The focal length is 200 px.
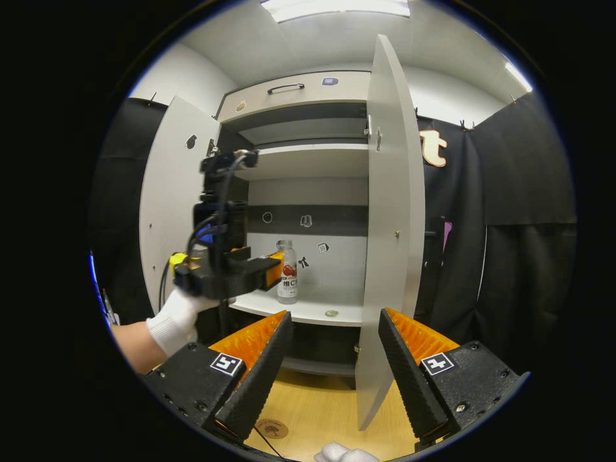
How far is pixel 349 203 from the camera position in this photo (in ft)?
2.337

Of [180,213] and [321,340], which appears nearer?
[180,213]

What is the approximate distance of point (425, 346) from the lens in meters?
0.073

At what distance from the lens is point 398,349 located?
0.268 ft

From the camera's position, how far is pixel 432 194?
0.846 meters

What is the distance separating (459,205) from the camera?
81.2cm

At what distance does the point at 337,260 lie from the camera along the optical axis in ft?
2.405

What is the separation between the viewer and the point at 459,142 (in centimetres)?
76.5

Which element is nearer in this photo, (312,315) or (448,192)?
(312,315)

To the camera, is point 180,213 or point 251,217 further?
point 251,217

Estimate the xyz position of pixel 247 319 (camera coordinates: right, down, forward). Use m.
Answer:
(-0.245, 0.376, 0.643)

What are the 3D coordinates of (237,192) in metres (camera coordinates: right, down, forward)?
(-0.286, -0.181, 0.732)

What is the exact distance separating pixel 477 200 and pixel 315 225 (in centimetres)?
96.6

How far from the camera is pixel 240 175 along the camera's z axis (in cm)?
69.0

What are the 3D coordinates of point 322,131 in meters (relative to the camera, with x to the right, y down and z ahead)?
(0.040, -0.426, 0.630)

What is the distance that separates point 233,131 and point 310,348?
0.975 meters

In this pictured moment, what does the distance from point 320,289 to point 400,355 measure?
2.147 ft

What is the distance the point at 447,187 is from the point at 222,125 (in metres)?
1.116

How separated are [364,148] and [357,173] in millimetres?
212

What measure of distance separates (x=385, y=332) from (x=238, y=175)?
74.8cm

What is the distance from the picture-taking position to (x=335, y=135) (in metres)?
0.653
